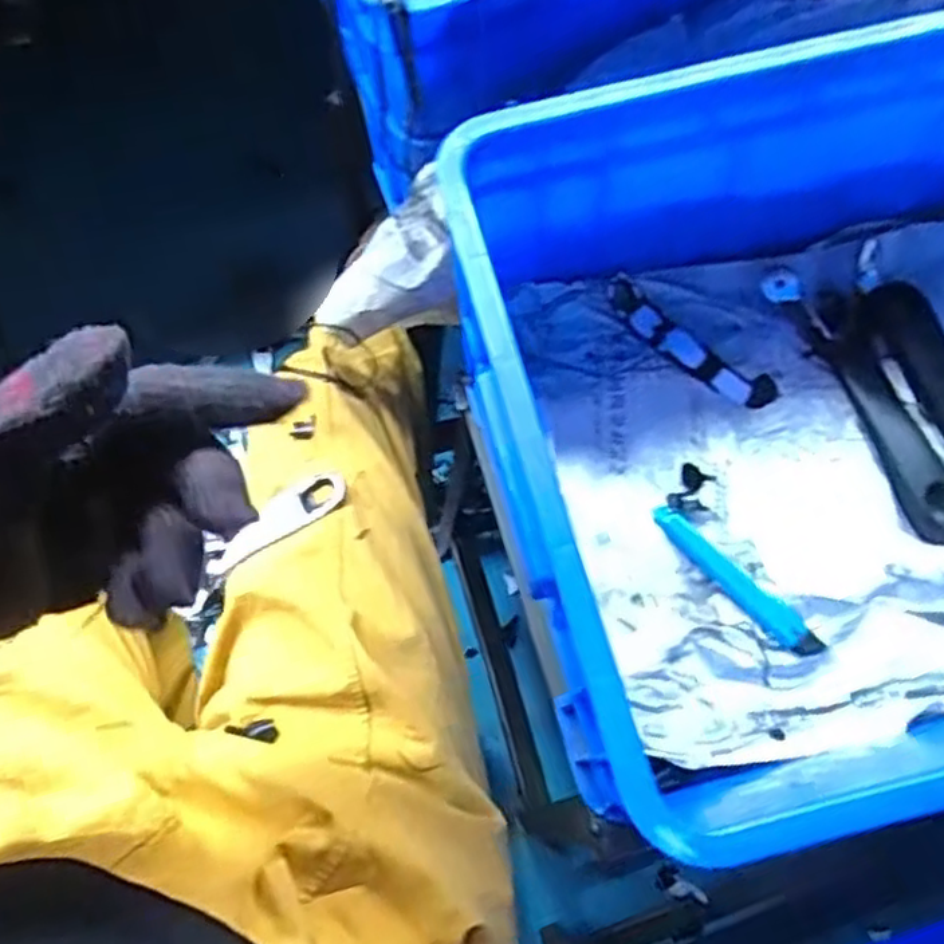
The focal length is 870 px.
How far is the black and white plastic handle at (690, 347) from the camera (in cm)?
57.9
